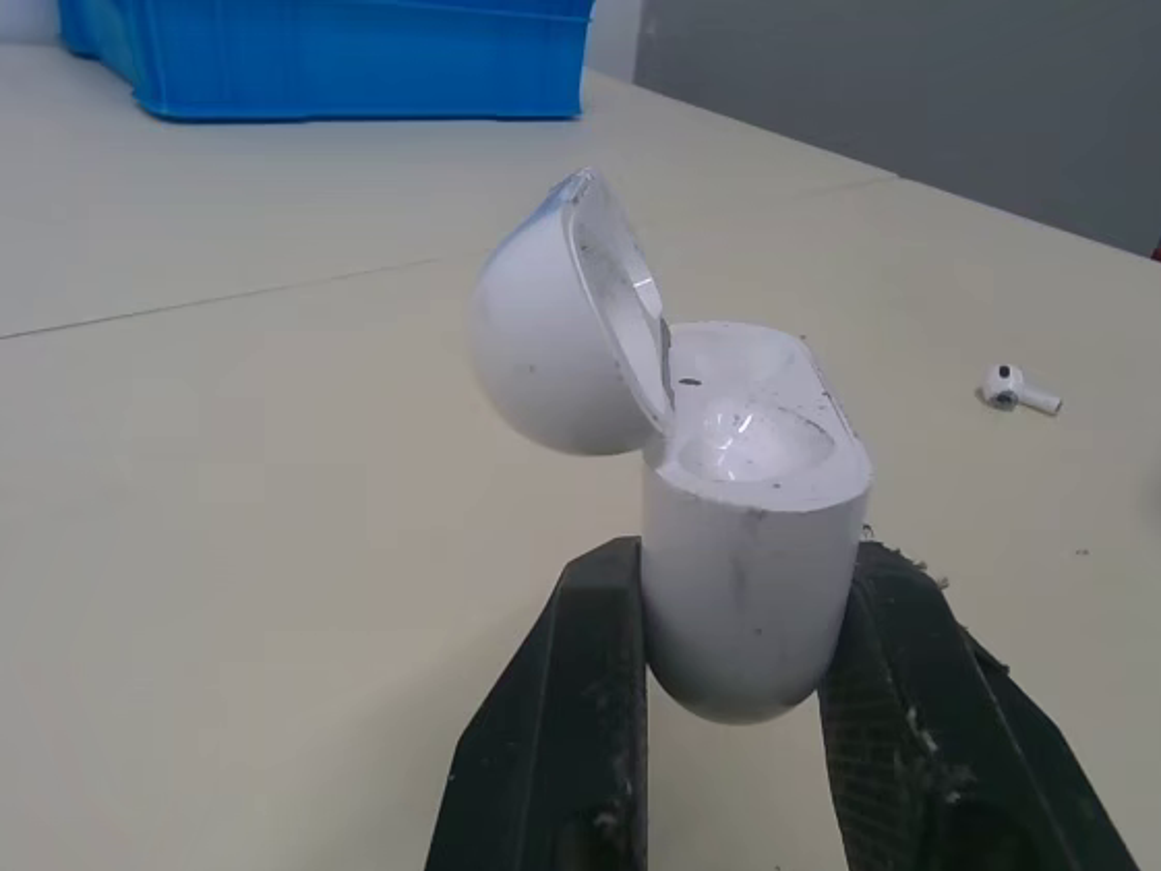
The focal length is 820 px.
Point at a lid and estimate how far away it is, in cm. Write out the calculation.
Pixel: (568, 329)
Endpoints: (519, 229), (624, 450)
Size in the image = sqrt((624 - 519)^2 + (450 - 229)^2) = 245 px
Real size ≈ 2.1 cm
Depth = focal length * real size / size in the image = 820 * 2.1 / 245 = 7.0 cm
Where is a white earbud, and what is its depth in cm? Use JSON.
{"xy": [1004, 387], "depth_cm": 29.6}
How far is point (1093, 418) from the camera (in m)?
0.306
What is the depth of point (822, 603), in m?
0.073
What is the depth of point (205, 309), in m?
0.265
